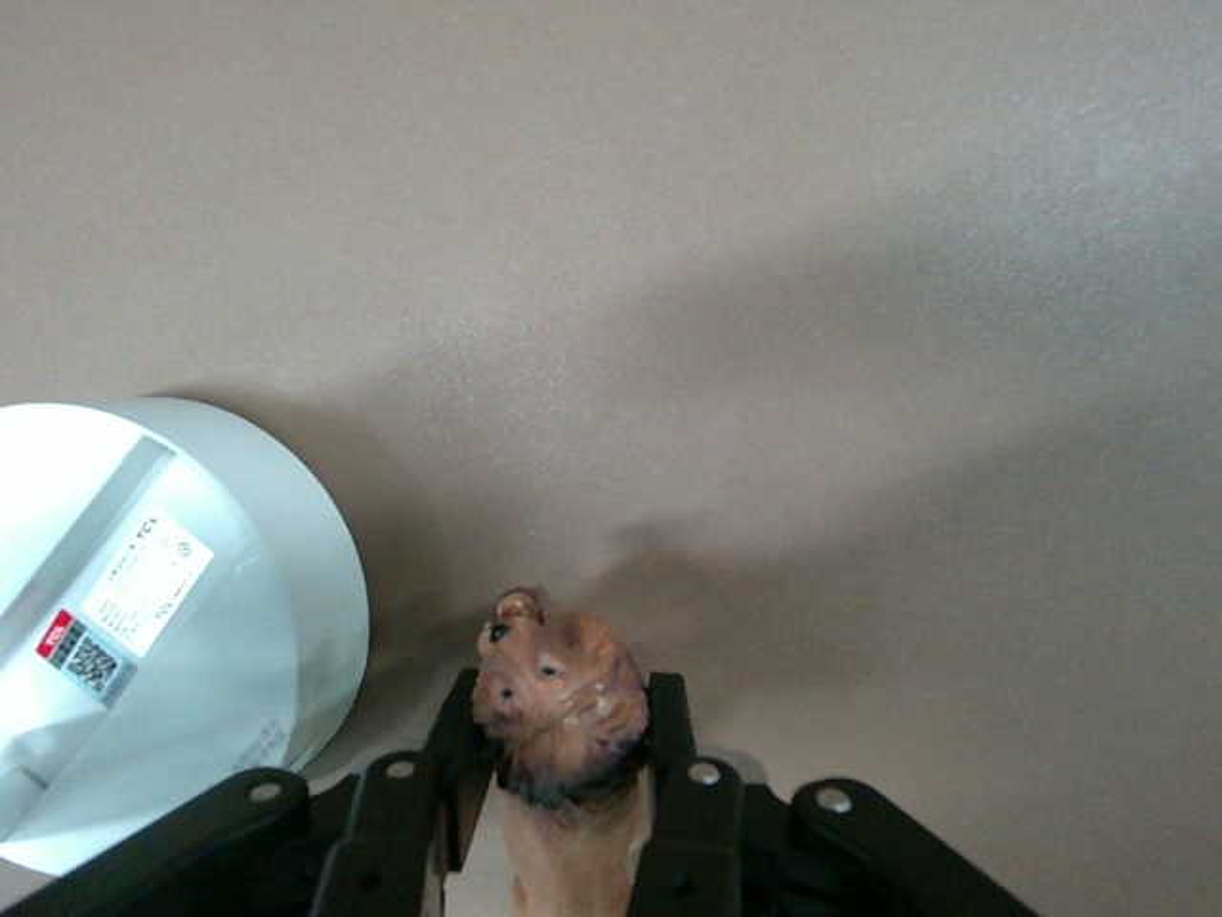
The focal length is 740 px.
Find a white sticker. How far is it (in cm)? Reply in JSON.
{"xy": [159, 562], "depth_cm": 17.9}
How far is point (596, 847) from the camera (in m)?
0.13
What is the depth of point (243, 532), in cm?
16.7
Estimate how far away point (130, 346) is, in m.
0.20
